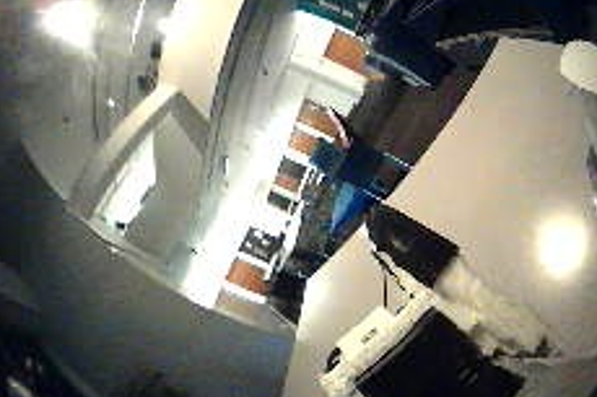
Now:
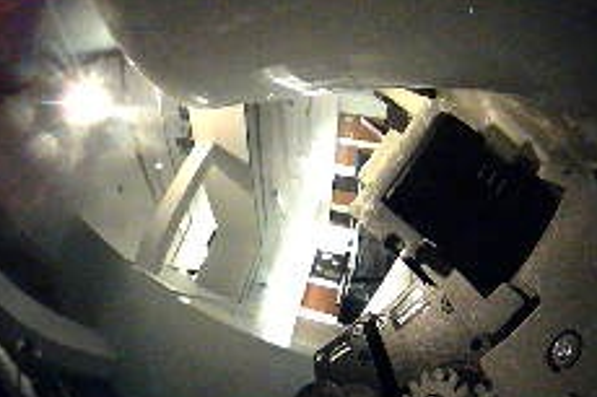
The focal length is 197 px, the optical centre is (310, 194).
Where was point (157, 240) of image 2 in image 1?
[94, 183]
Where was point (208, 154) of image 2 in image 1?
[168, 101]
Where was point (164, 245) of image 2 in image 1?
[101, 190]
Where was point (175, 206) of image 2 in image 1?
[118, 150]
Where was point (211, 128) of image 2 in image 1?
[180, 75]
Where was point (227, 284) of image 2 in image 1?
[157, 243]
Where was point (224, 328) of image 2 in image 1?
[155, 287]
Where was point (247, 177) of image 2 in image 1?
[202, 136]
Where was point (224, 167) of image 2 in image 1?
[181, 119]
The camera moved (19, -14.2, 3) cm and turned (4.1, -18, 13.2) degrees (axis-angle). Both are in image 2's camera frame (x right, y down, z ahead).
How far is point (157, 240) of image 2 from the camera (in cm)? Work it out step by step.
Same point in image 1: (94, 183)
Lens distortion: too large to triangulate
Depth ≈ 265.4 cm
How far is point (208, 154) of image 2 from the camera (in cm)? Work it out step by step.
Same point in image 1: (168, 101)
Lens distortion: too large to triangulate
Depth ≈ 367.7 cm
